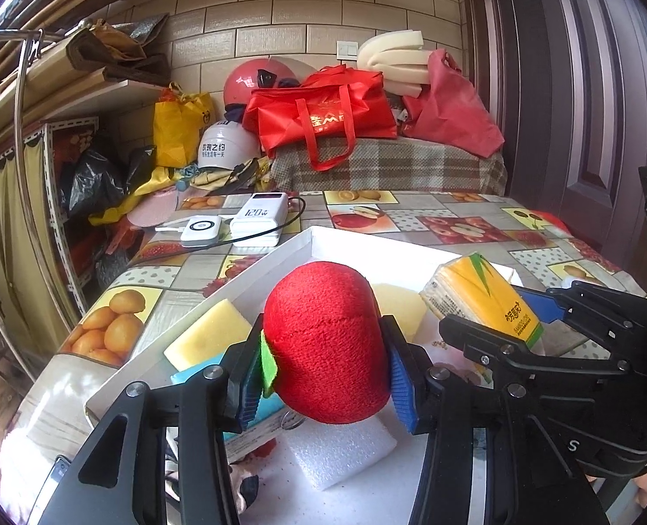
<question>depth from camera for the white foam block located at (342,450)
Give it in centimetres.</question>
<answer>approx. 11.6 centimetres</answer>
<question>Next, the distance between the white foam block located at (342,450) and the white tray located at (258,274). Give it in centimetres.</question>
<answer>approx. 17.4 centimetres</answer>
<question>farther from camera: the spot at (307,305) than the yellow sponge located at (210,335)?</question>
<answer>no</answer>
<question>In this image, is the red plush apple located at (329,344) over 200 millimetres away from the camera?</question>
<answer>no</answer>
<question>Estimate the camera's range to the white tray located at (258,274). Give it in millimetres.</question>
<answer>approx. 250 millimetres</answer>
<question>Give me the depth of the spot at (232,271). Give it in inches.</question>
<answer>approx. 12.3 inches</answer>
